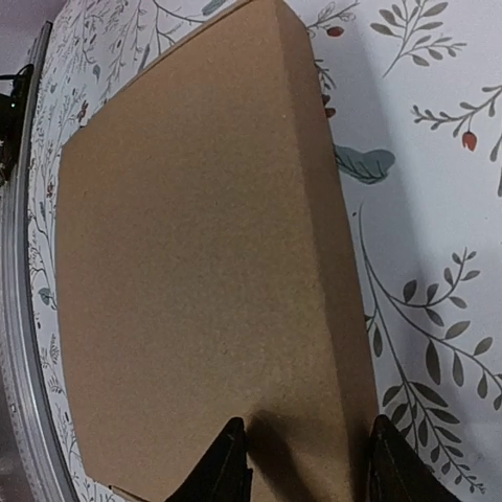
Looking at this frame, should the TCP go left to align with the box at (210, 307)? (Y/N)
Y.
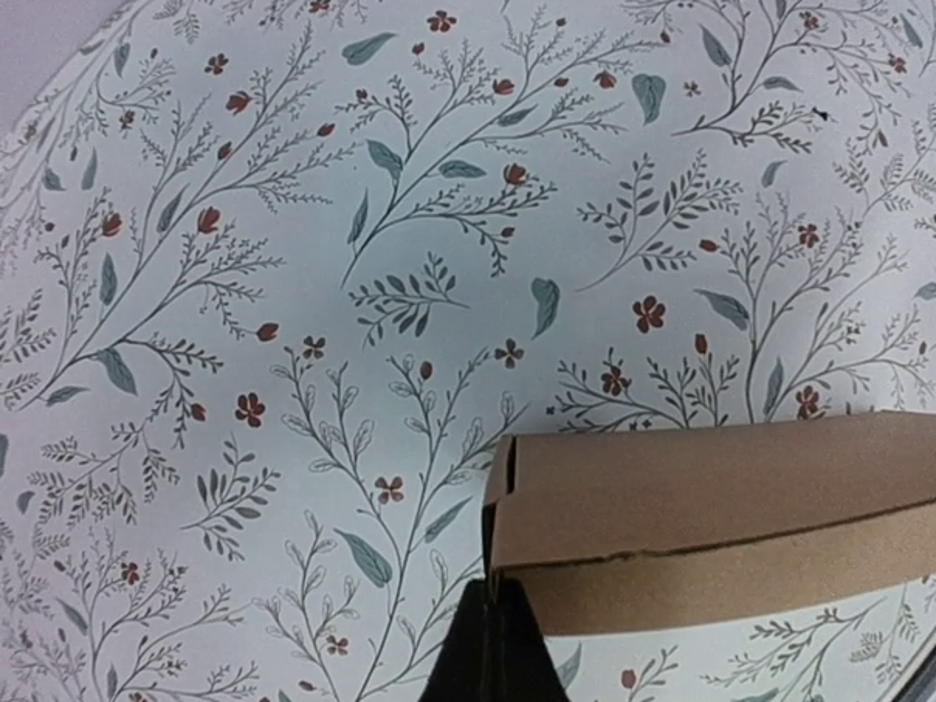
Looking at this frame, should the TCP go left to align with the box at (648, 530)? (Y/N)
N.
